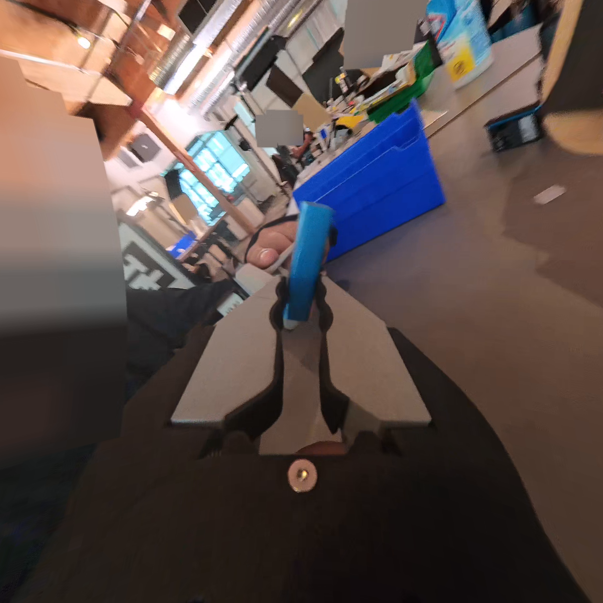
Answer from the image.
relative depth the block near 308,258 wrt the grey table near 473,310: -3.1 in
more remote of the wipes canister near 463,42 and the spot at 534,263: the wipes canister near 463,42
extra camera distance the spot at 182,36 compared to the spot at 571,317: 124.9 in
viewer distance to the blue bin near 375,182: 12.9 in
